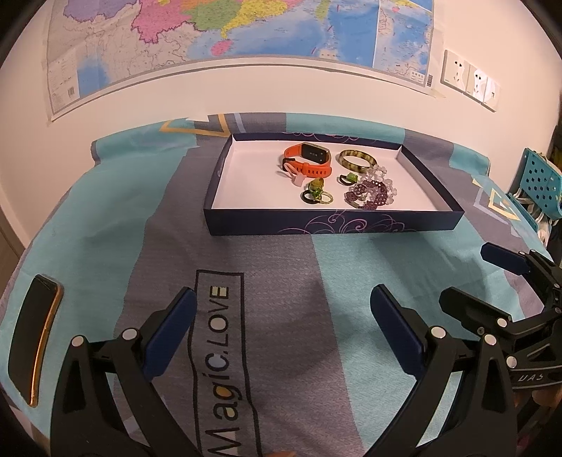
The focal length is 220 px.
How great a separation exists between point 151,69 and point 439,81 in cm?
59.4

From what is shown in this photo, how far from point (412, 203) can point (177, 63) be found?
1.474ft

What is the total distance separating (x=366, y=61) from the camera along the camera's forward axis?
0.292 m

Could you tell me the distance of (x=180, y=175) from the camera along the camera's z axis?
0.268 meters

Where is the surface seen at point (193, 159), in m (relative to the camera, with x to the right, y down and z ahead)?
(-0.137, -0.103, 0.300)

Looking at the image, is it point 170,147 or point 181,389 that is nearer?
point 181,389

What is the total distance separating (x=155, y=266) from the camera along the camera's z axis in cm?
16.3

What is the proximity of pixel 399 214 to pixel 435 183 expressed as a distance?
13.3 cm

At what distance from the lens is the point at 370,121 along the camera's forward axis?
373 mm

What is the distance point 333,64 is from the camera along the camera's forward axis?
0.300m

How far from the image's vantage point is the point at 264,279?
0.167 metres

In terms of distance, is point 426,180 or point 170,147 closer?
point 426,180

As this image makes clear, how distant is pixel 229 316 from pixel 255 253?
60 mm

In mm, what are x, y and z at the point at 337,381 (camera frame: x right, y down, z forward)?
(35, 100, 110)

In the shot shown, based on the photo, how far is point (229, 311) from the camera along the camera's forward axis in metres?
0.144

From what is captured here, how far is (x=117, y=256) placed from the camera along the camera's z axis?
166mm

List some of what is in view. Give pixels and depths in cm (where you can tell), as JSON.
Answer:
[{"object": "blue perforated basket", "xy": [539, 186]}, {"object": "black phone", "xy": [33, 338]}, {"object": "mottled bangle", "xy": [357, 160]}, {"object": "orange smart band", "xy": [309, 158]}, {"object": "purple bead bracelet", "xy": [369, 195]}, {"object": "shallow dark-blue box", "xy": [330, 225], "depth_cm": 19.6}]

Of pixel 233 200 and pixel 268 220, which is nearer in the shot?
pixel 268 220
